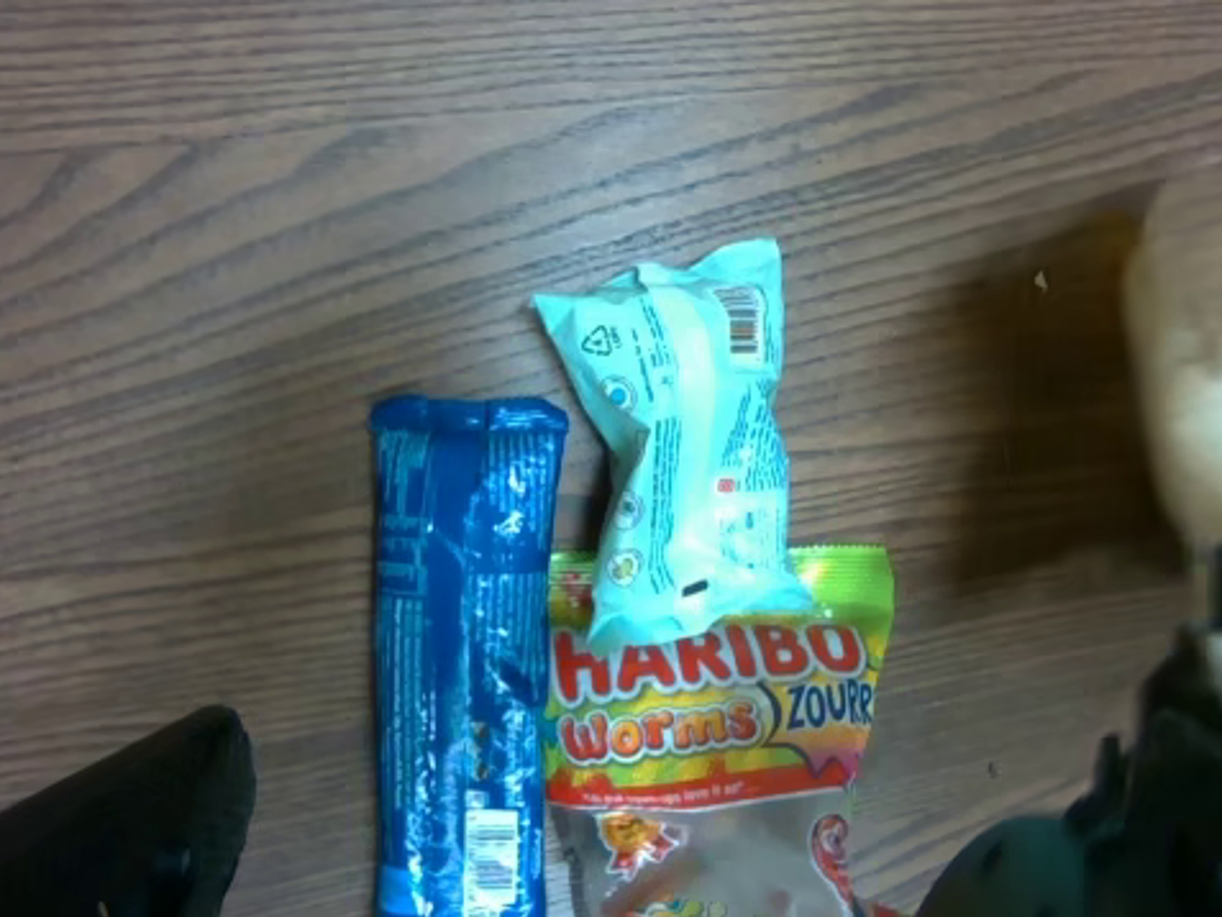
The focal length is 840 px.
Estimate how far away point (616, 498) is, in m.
0.269
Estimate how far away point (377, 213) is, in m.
0.266
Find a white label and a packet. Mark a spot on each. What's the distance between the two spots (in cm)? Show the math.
White label: pixel (488, 823), depth ~ 27.2 cm
Packet: pixel (669, 336), depth ~ 25.3 cm
Offset in the image plane ~ 16.7 cm
Depth offset = 27.2 - 25.3 = 1.9 cm
Distance = sqrt(offset in the image plane**2 + depth offset**2) = sqrt(16.7**2 + 1.9**2) = 16.8 cm
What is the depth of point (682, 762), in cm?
26.1
